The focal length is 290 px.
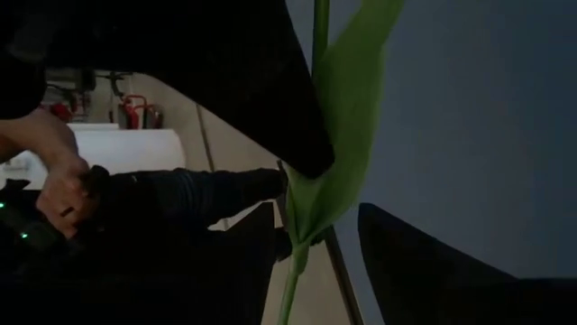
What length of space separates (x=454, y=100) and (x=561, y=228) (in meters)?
0.114

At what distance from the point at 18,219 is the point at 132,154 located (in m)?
1.863

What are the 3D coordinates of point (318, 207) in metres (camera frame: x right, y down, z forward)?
(0.010, 0.015, 0.104)

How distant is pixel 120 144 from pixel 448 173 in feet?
7.842

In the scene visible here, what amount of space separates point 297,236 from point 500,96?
0.199 metres

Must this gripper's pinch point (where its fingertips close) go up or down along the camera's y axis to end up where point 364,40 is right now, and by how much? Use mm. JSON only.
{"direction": "up", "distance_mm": 54}

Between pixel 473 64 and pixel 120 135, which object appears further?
pixel 120 135

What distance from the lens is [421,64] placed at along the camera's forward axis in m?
0.253

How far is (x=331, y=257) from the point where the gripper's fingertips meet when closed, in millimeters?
267

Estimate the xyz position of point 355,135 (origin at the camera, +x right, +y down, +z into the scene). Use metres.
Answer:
(0.021, -0.009, 0.095)

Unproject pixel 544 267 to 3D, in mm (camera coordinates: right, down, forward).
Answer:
(178, 72, 202)

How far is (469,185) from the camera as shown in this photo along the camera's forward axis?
23.4 centimetres

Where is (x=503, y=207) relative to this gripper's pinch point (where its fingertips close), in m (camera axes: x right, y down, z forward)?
(0.149, 0.014, 0.108)

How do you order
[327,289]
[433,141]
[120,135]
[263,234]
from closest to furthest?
1. [263,234]
2. [433,141]
3. [327,289]
4. [120,135]

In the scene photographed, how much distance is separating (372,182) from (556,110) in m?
0.154

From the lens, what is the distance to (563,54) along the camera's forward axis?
0.608 ft

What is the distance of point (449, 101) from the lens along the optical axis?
0.784ft

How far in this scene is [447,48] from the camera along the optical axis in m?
0.236

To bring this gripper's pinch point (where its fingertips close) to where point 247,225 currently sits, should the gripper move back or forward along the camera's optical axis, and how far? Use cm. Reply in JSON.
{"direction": "back", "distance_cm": 2.5}

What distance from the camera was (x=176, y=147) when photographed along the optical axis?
2385 millimetres

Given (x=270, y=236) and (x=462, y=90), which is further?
(x=462, y=90)

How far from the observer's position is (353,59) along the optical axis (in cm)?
8.5

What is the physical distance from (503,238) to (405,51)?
0.572 ft

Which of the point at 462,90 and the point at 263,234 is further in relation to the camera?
the point at 462,90

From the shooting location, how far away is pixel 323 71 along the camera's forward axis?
8.6 cm

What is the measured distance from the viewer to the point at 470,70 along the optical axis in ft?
0.740

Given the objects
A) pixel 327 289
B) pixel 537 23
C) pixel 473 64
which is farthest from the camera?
pixel 327 289
